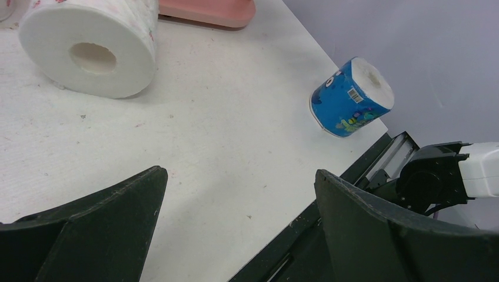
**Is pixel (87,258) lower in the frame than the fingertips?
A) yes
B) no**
A

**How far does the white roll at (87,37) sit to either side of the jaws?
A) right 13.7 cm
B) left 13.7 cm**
B

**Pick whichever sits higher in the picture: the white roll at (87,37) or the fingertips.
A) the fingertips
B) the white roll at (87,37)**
B

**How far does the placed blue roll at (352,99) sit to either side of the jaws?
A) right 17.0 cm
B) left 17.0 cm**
A

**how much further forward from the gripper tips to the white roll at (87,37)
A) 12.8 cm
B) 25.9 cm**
A

